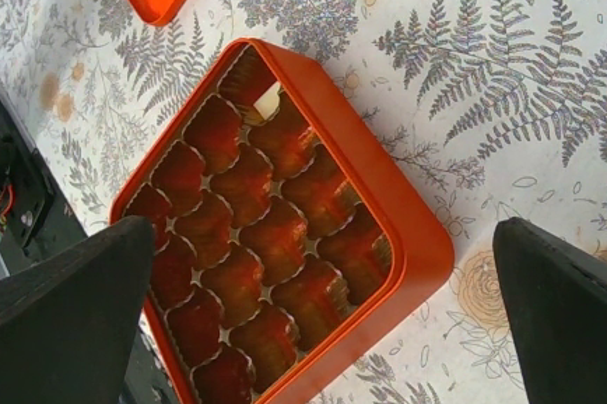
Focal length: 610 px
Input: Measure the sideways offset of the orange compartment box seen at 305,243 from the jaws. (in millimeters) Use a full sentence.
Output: The left/right displacement of the orange compartment box seen at 305,243 relative to the tool tip is 11 millimeters left.
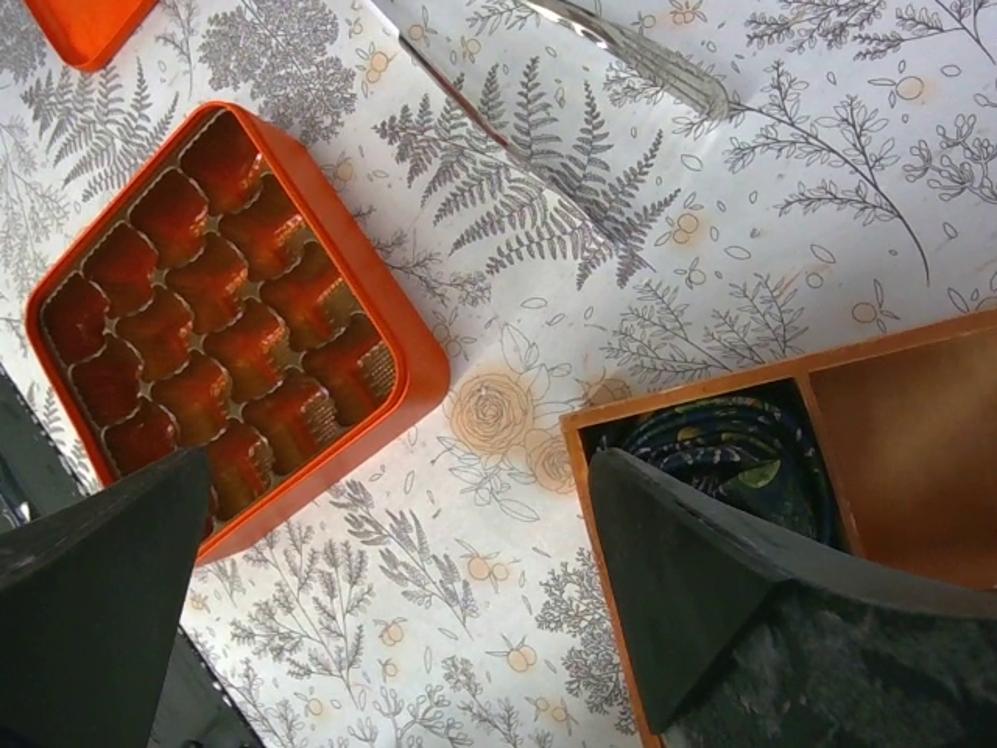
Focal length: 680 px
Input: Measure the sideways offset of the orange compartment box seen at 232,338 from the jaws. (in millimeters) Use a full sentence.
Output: The left/right displacement of the orange compartment box seen at 232,338 relative to the tool tip is 86 millimeters left.
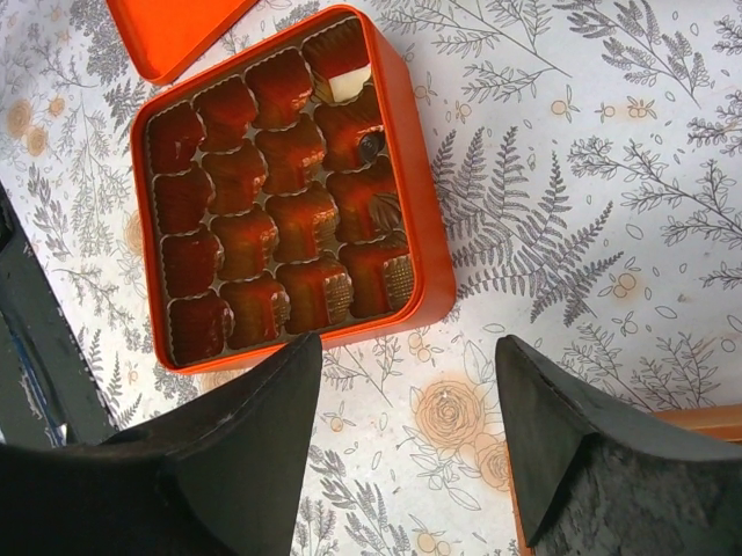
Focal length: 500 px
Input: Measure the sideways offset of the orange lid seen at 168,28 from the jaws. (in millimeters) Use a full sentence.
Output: The left/right displacement of the orange lid seen at 168,28 relative to the tool tip is 200 millimeters left.
